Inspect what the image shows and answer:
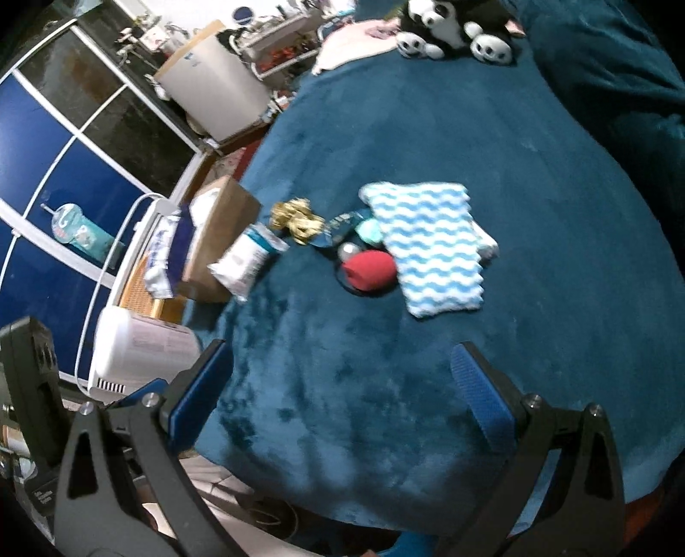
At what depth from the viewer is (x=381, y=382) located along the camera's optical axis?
22.2 centimetres

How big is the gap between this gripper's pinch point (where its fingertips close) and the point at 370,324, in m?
0.128

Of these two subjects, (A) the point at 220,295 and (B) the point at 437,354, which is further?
(A) the point at 220,295

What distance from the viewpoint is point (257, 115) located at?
1462 millimetres

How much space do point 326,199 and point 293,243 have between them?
0.075m

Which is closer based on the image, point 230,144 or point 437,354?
point 437,354

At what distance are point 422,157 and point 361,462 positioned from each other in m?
0.365

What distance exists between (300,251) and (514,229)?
0.824ft

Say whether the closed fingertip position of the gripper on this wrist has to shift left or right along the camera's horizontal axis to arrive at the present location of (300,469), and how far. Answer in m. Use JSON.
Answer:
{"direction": "left", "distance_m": 0.038}

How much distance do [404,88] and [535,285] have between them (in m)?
0.453

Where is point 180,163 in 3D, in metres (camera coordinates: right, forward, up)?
(-1.197, 1.630, 0.850)

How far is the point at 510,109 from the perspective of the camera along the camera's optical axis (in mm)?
301

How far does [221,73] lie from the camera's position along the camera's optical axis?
3.731 ft

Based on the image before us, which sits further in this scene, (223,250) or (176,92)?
(176,92)

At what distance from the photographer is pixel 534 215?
226 mm

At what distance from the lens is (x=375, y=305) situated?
25.9cm

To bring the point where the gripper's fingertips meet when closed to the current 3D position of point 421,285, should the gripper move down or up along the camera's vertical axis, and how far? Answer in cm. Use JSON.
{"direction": "up", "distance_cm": 2.7}

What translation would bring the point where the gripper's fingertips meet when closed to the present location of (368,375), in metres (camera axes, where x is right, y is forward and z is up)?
(0.028, 0.101, -0.055)

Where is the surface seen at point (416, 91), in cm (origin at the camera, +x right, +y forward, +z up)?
(15.4, 40.5, 35.4)

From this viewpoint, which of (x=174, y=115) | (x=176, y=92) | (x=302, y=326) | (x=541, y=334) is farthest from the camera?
(x=174, y=115)

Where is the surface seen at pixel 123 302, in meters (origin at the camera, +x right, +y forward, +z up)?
(-0.509, 0.474, -0.065)

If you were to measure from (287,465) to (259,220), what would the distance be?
1.126 feet

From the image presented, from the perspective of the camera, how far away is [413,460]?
0.178m

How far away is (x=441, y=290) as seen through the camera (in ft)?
0.714

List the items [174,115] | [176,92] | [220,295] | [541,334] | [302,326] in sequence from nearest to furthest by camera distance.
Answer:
[541,334]
[302,326]
[220,295]
[176,92]
[174,115]

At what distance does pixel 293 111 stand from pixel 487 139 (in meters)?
0.469

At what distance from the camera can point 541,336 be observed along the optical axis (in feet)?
0.584
